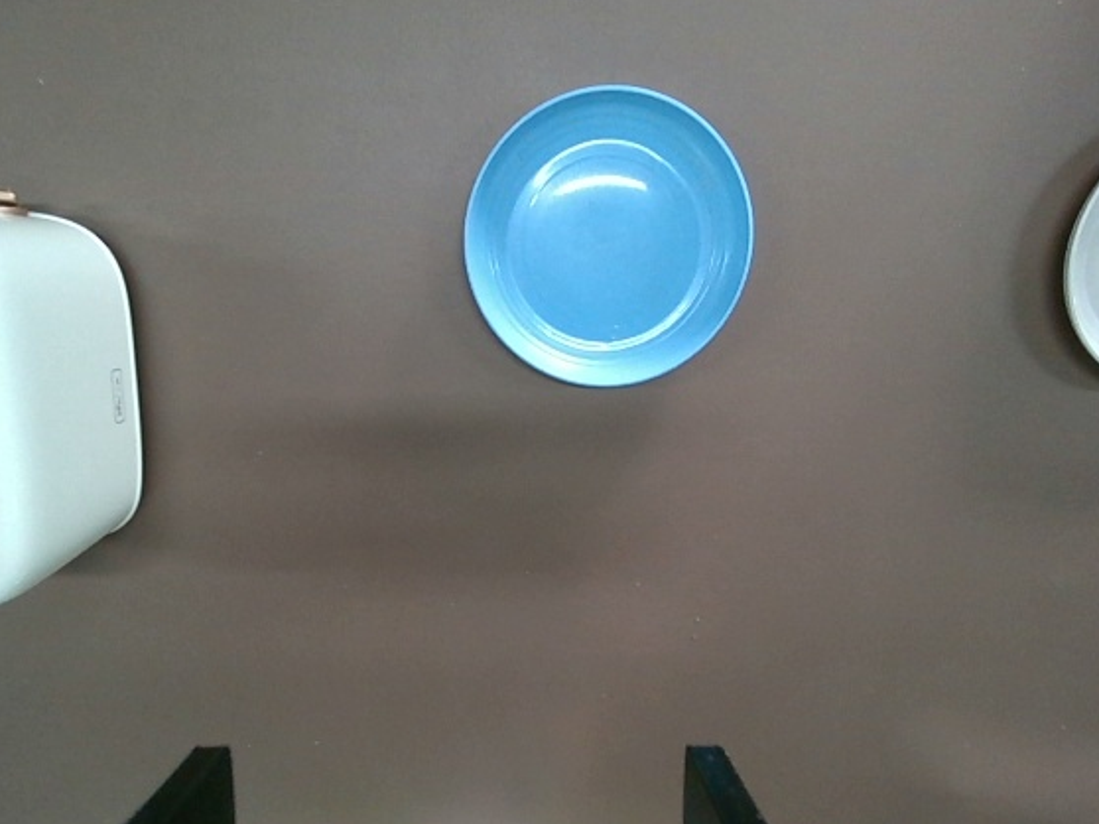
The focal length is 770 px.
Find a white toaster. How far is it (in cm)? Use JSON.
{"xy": [44, 385], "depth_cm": 43.8}
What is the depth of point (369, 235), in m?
0.541
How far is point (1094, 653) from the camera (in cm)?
65.7
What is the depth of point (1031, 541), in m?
0.625
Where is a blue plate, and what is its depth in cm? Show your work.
Position in the image: (609, 237)
Endpoints: (608, 85), (608, 387)
Size in pixels = 387 - 85 = 302 px
Real size ≈ 20.0 cm
Depth = focal length · real size / size in pixels = 770 · 20.0 / 302 = 51.0 cm
